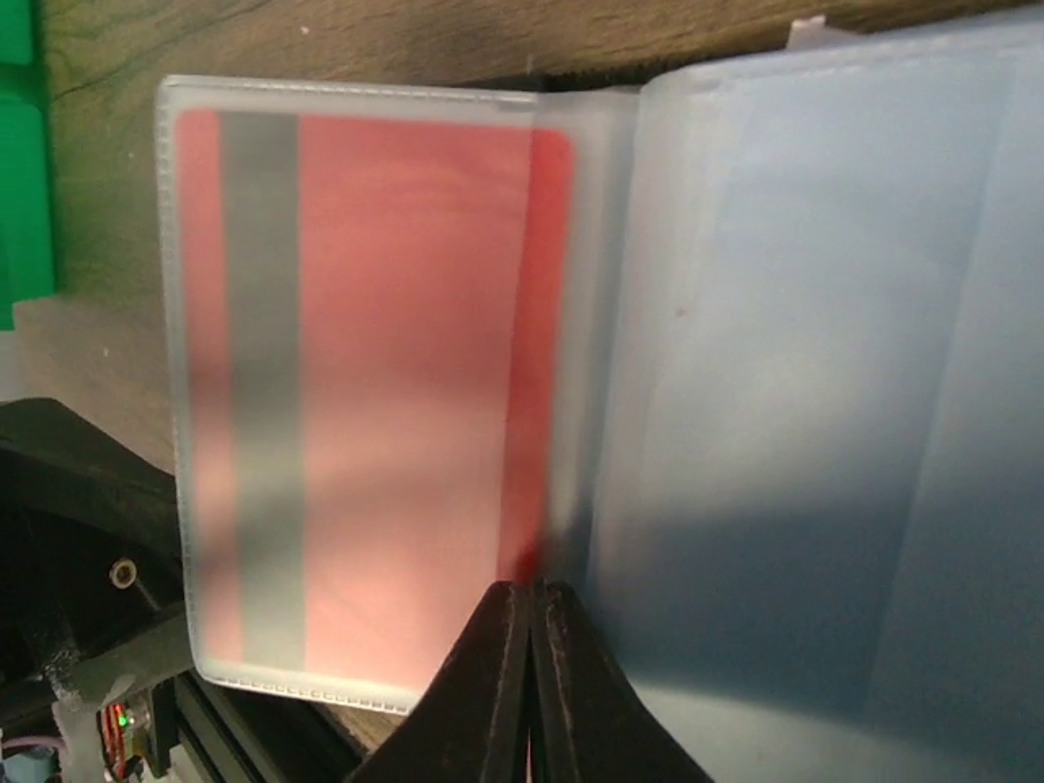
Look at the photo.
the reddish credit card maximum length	3in
